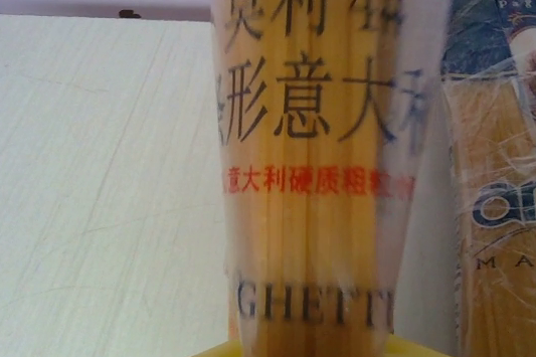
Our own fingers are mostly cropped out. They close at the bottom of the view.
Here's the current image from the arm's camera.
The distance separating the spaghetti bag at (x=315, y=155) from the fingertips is 2.2 inches.
